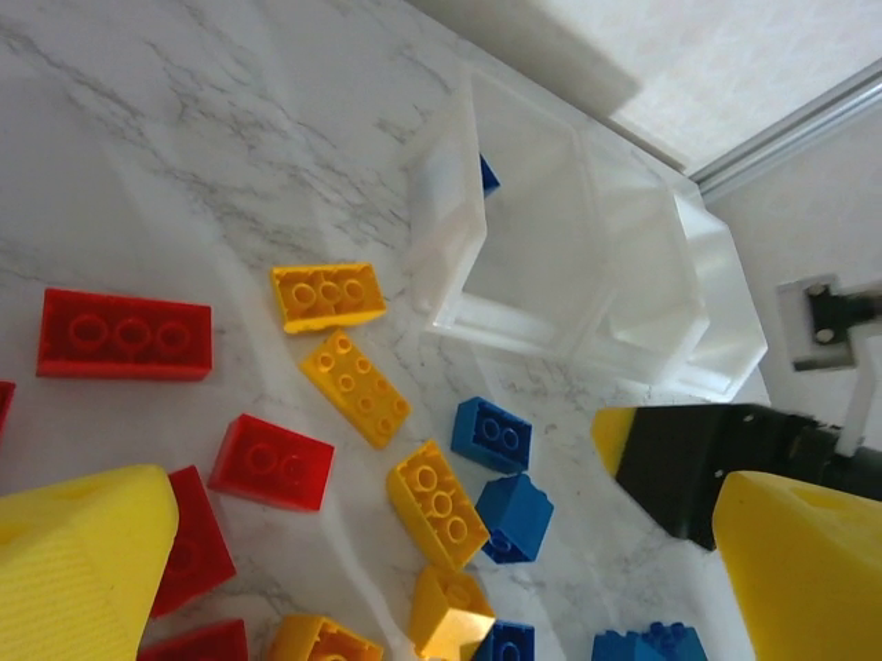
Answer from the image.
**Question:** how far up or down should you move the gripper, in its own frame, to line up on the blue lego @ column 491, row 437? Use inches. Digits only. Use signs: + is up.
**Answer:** -5.9

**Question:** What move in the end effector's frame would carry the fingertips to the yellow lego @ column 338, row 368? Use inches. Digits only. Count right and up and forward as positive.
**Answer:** -2.3, -3.6, 6.9

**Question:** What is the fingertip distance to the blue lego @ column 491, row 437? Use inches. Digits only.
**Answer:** 9.5

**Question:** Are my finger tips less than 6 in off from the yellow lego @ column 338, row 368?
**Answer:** No

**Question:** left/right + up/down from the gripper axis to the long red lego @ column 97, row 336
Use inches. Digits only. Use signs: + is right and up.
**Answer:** -5.7, -1.5

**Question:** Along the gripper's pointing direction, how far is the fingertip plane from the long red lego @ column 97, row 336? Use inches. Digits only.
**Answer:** 4.7

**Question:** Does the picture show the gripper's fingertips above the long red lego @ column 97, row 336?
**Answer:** No

